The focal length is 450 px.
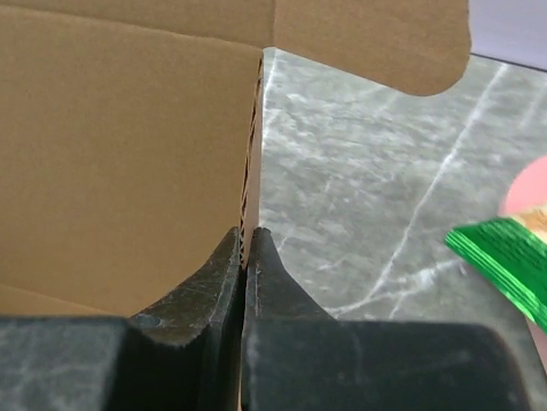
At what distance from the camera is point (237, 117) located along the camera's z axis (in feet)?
0.447

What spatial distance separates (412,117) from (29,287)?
350 mm

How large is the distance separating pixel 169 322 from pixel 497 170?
393mm

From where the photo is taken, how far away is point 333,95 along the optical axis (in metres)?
0.442

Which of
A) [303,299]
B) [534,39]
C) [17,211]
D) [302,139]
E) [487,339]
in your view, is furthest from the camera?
[534,39]

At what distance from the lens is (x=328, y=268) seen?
13.77 inches

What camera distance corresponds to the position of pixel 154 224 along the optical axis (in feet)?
0.586

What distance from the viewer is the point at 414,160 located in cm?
40.4

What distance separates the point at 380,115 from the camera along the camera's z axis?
1.414 feet

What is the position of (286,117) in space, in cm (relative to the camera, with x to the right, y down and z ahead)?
(1.2, -8.4, 42.7)

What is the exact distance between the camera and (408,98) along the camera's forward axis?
17.48 inches

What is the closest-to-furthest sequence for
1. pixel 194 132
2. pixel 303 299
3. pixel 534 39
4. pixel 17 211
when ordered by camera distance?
1. pixel 303 299
2. pixel 194 132
3. pixel 17 211
4. pixel 534 39

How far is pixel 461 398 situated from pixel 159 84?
0.395 feet

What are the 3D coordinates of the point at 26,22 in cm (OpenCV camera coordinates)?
(-7.0, -5.2, 12.3)

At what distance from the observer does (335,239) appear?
36.2 cm

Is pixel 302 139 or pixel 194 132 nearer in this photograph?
pixel 194 132

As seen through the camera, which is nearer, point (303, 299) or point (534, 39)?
point (303, 299)

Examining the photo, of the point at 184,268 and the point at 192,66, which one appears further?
the point at 184,268

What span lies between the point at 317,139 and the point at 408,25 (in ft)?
1.041

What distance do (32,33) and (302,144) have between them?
30.2 cm

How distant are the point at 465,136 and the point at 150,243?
33.6cm

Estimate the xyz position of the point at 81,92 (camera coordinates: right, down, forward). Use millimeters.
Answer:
(-60, -35, 137)

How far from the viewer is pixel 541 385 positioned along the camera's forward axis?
310 millimetres
